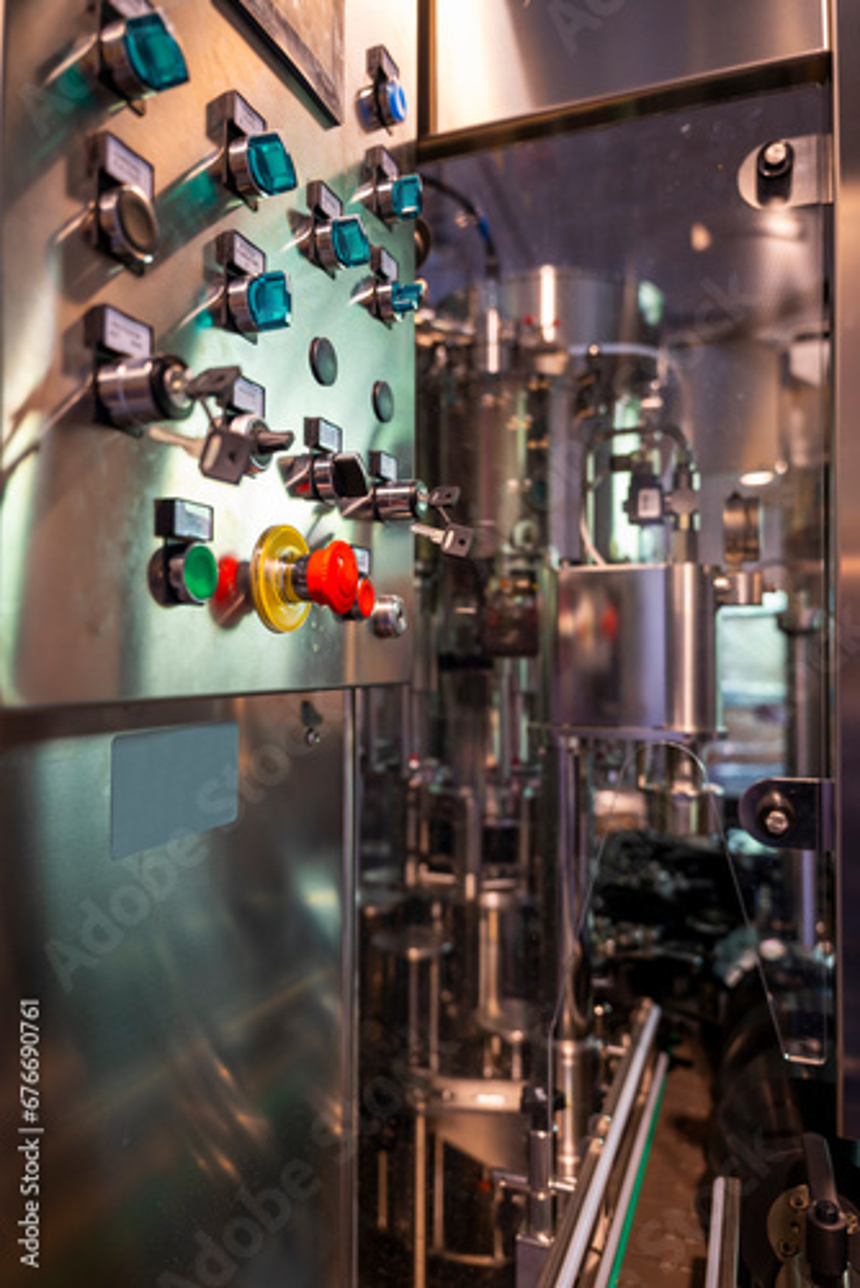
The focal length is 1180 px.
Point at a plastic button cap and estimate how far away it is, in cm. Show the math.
Pixel: (155, 52)
Opposite edges: (137, 19), (171, 88)
Size in the image = √((171 − 137)² + (88 − 19)²) = 77 px
True size ≈ 2.5 cm
Distance = focal length × true size / size in the image = 1180 × 2.5 / 77 = 38.3 cm
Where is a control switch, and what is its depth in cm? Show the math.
Pixel: (251, 150)
Opposite edges: (222, 96), (274, 194)
Size in the image = √((274 − 222)² + (194 − 96)²) = 111 px
True size ≈ 4.1 cm
Distance = focal length × true size / size in the image = 1180 × 4.1 / 111 = 43.6 cm
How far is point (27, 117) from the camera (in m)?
0.360
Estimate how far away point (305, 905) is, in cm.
57.1
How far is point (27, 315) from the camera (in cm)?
36.0
